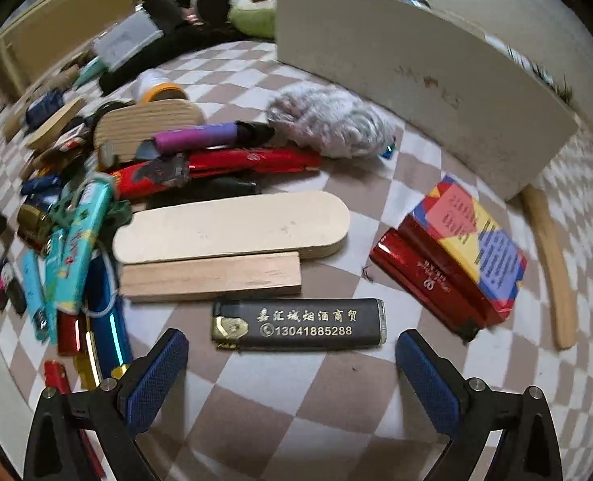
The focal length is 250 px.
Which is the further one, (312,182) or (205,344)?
(312,182)

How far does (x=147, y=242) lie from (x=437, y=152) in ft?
0.743

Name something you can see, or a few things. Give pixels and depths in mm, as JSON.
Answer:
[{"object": "black lighter", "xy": [299, 324], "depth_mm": 103}, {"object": "bench", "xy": [291, 418], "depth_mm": 90}]

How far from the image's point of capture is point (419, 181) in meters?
0.161

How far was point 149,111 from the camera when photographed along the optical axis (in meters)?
0.134

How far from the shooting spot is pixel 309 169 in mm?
150

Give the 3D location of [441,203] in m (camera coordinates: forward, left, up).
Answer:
(0.130, -0.087, 0.023)

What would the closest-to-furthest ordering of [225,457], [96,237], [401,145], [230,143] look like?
[225,457], [96,237], [230,143], [401,145]

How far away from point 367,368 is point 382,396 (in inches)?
0.64

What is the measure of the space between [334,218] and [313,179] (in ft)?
0.134

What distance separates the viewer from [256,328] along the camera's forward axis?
10.2 centimetres

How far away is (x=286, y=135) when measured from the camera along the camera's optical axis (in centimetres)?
15.6

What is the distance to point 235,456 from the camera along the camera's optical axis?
7.8 centimetres

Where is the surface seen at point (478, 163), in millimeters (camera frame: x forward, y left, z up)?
(171, -160, 72)

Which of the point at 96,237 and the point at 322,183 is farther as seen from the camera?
the point at 322,183

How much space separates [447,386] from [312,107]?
0.152 m

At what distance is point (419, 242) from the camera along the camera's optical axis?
12.4 cm

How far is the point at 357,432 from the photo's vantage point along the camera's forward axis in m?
0.086
